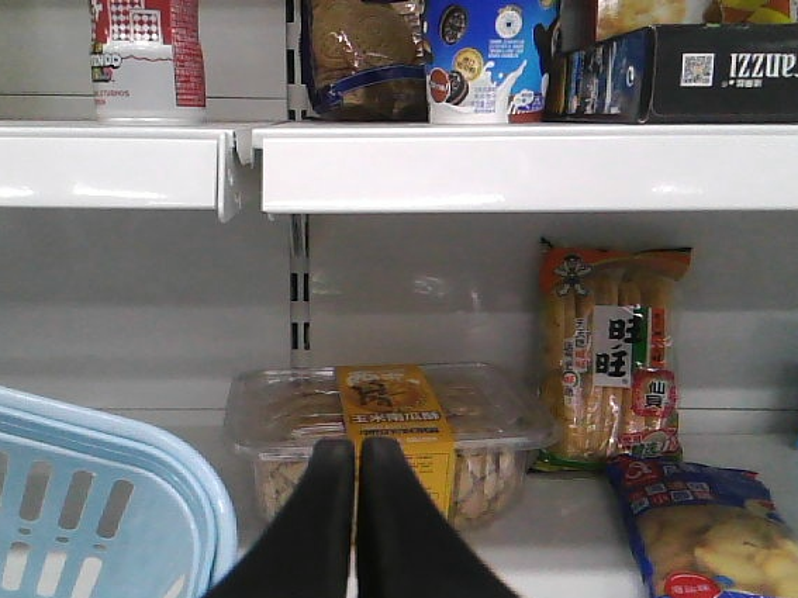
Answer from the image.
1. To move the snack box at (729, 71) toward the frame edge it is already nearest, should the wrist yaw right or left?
left
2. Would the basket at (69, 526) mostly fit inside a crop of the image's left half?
yes
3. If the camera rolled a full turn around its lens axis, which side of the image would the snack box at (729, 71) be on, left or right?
right
